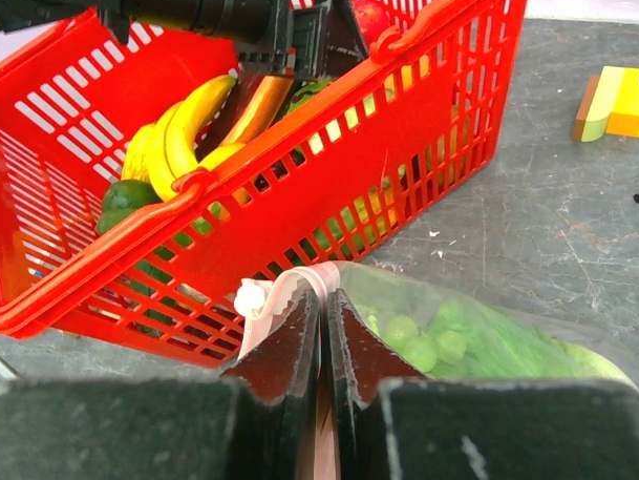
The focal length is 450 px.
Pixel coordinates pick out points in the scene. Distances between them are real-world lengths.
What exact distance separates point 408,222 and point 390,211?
42 mm

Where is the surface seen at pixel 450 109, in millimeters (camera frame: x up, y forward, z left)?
(107, 372, -108)

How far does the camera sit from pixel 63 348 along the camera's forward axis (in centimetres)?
55.3

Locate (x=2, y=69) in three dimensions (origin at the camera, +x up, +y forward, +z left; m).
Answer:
(0.162, 0.437, 0.302)

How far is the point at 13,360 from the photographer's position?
1.865 ft

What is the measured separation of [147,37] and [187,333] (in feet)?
1.02

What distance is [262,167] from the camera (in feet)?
0.93

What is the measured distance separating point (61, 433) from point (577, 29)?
0.68 meters

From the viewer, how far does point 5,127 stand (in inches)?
17.76

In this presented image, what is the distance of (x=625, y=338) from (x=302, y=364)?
38.3 centimetres

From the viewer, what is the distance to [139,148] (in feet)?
1.64

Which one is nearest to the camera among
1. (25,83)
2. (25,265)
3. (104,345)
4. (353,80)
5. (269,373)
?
(269,373)

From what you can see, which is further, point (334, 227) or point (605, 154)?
point (605, 154)

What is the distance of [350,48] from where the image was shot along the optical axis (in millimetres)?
363

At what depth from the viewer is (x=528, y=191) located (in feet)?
1.52

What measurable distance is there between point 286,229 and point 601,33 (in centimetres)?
47.7

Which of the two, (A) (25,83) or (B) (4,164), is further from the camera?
(A) (25,83)

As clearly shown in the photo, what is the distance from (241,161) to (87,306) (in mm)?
139

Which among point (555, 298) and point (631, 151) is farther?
point (631, 151)

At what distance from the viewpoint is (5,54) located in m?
0.61

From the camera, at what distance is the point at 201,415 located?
0.03 m

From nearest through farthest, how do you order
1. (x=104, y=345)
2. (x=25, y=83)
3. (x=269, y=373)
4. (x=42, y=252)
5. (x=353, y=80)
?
(x=269, y=373) → (x=353, y=80) → (x=42, y=252) → (x=25, y=83) → (x=104, y=345)

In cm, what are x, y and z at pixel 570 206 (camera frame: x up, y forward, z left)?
(3.3, 43.9, -24.7)
